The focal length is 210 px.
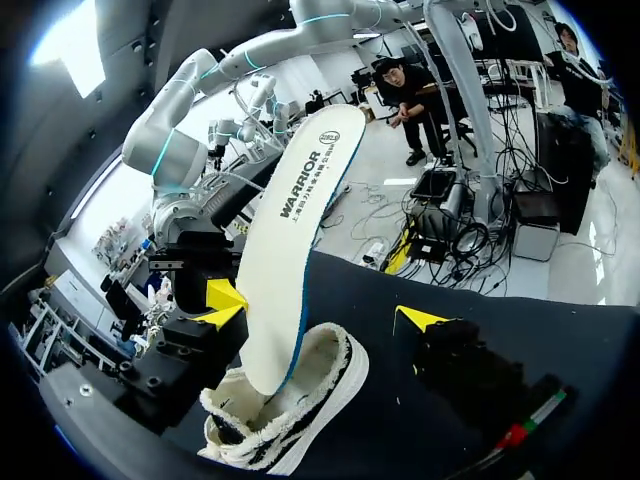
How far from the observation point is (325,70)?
4.79 m

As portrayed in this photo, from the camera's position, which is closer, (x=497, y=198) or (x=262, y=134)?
(x=497, y=198)

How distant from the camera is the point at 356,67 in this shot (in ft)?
16.53

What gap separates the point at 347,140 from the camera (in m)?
0.13

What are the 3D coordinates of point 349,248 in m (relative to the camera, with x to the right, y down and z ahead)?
(0.198, 0.098, 1.511)

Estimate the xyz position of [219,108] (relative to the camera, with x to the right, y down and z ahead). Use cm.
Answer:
(-231.7, -286.2, 375.1)

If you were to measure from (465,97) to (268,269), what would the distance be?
0.84m

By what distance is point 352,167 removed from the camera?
249.2 cm

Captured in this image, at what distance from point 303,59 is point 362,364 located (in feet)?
21.95

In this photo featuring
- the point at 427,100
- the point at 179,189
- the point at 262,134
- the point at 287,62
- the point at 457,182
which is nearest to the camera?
the point at 179,189

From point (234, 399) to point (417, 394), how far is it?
0.17m

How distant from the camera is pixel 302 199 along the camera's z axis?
0.13m

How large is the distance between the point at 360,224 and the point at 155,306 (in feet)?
5.24

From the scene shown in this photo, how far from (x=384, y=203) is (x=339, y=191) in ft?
1.69

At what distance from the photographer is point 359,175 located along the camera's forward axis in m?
2.25

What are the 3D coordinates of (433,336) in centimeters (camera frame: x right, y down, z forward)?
(4.3, 4.0, 6.7)

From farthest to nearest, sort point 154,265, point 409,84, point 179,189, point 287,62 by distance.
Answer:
point 287,62 → point 409,84 → point 179,189 → point 154,265

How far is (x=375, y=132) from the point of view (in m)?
3.09

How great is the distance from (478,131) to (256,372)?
947 millimetres

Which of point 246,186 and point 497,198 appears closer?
point 497,198

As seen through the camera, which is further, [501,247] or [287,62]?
[287,62]

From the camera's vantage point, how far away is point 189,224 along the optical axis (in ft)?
0.77

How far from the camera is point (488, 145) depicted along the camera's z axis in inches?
24.12
